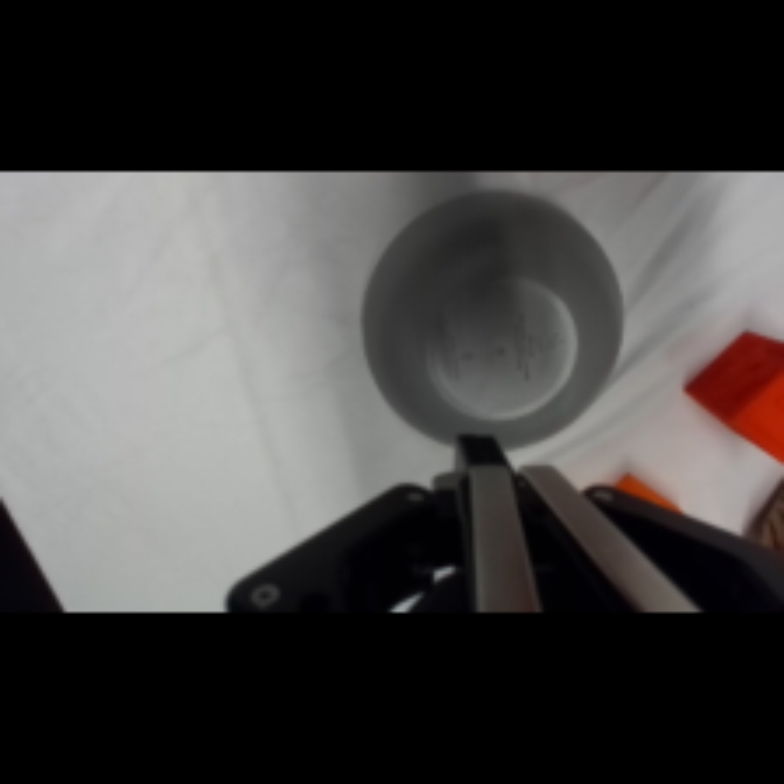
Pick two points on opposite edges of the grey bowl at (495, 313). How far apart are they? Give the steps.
Real size ≈ 15.7 cm
Opposite edges: (365, 320), (621, 320)
Apparent size = 621 - 365 = 256 px
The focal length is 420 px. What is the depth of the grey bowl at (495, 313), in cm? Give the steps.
Depth = focal length * real size / apparent size = 420 * 15.7 / 256 = 25.8 cm
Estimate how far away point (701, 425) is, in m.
0.32
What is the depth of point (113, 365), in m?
0.33
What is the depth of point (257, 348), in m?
0.32
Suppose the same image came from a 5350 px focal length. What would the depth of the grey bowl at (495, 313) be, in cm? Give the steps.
Depth = focal length * real size / apparent size = 5350 * 15.7 / 256 = 328.1 cm
